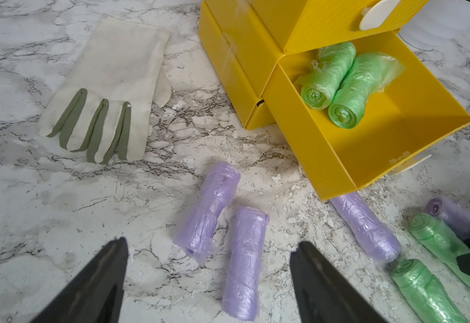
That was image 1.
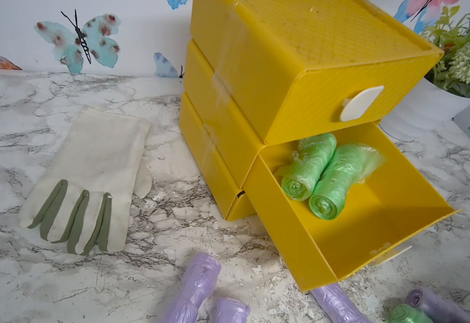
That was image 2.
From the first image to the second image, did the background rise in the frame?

no

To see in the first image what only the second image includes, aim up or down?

up

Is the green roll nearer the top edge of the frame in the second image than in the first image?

no

